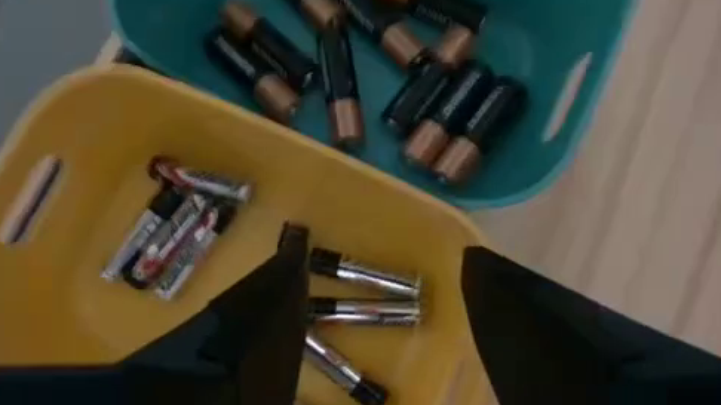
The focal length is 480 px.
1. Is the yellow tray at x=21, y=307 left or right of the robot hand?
left
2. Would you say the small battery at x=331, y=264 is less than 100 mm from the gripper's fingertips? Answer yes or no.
yes
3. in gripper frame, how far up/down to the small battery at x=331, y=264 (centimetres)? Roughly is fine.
down: 4 cm
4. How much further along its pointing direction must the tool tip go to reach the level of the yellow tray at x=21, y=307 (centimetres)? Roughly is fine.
4 cm
